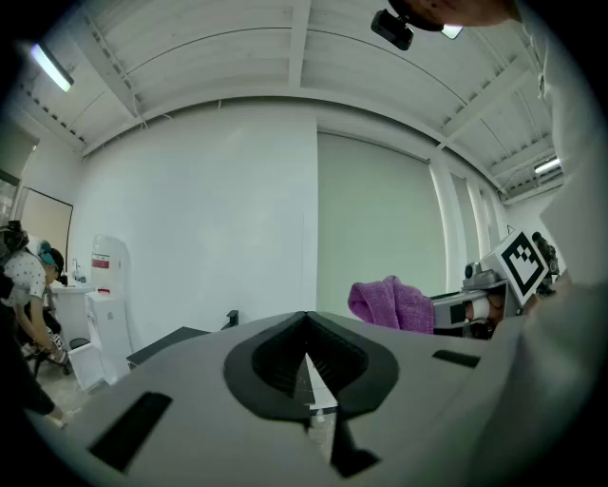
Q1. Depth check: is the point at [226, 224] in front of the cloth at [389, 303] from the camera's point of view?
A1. nope

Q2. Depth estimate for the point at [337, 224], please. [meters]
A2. about 1.15m

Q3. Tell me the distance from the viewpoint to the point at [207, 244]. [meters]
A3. about 0.85m

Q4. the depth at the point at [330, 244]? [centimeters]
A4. about 112cm

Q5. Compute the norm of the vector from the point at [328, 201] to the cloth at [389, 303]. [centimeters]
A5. about 113cm

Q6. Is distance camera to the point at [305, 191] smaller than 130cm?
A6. yep

